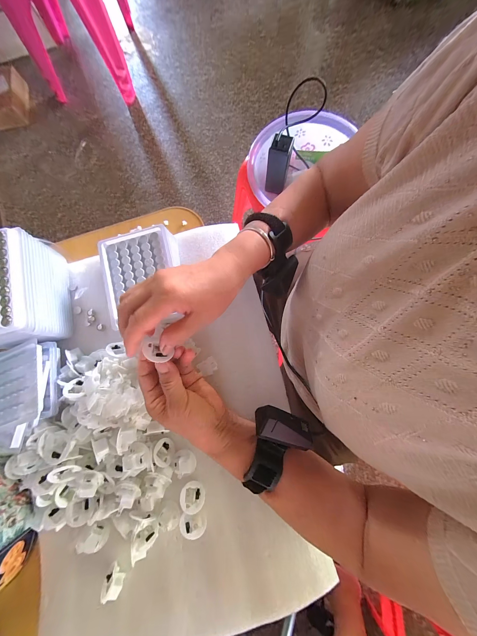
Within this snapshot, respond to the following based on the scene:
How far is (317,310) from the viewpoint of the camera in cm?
26.2

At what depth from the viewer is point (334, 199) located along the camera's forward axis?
0.296 metres

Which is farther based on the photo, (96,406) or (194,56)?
(194,56)

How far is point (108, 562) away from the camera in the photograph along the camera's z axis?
288 mm

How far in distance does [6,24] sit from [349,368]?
2.442m

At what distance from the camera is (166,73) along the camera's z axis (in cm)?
136.9

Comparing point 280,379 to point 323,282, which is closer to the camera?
point 323,282

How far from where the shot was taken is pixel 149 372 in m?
0.254

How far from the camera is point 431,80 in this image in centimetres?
16.4

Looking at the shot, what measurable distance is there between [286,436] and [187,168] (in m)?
1.397

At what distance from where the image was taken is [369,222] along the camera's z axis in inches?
7.94

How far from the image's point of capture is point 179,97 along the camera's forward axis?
1299mm

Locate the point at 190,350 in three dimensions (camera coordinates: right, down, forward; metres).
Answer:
(-0.053, 0.036, 0.245)

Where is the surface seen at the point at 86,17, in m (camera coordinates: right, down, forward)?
(-0.675, -1.337, 0.976)

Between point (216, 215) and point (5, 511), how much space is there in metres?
1.196

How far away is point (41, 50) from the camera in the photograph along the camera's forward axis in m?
1.132

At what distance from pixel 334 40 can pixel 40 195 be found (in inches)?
72.95

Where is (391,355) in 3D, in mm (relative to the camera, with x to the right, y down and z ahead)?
(128, 31, 182)

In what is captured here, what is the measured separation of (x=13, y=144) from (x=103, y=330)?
1.731m

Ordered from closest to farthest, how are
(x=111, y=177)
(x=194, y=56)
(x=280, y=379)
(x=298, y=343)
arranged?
(x=280, y=379) → (x=298, y=343) → (x=111, y=177) → (x=194, y=56)

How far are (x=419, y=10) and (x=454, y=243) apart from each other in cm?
229.5

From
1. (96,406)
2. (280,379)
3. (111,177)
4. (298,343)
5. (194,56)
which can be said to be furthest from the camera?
(194,56)

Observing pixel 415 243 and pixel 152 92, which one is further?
pixel 152 92
